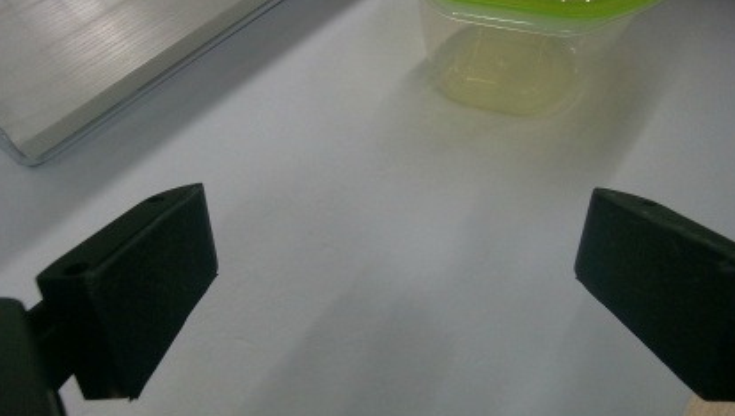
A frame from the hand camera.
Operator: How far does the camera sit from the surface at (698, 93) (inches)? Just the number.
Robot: 7.1
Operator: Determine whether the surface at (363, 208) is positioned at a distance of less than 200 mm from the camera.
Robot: yes
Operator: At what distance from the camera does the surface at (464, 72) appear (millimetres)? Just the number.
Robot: 199
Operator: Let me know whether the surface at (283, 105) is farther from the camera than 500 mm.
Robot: no
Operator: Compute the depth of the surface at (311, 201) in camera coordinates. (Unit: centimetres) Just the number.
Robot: 16.3
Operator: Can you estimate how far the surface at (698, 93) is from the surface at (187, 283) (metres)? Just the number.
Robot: 0.229
